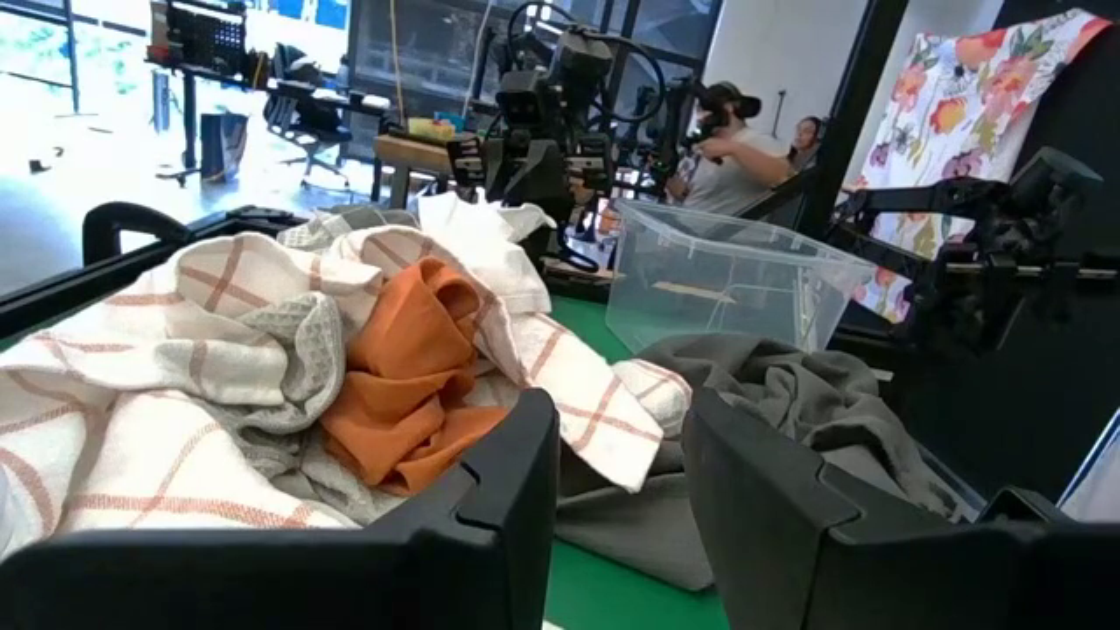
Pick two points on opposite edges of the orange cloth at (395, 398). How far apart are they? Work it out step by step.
Real size ≈ 11.6 cm
Opposite edges: (337, 457), (473, 321)
Size in the image = √((473 − 337)² + (457 − 321)²) = 192 px
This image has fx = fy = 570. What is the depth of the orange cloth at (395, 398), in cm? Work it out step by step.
Depth = focal length × real size / size in the image = 570 × 11.6 / 192 = 34.4 cm
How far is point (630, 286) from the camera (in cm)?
70.0
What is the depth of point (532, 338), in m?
0.431
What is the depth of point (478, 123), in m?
0.630
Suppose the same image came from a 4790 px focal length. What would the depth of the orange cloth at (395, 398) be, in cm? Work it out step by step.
Depth = focal length × real size / size in the image = 4790 × 11.6 / 192 = 289.4 cm
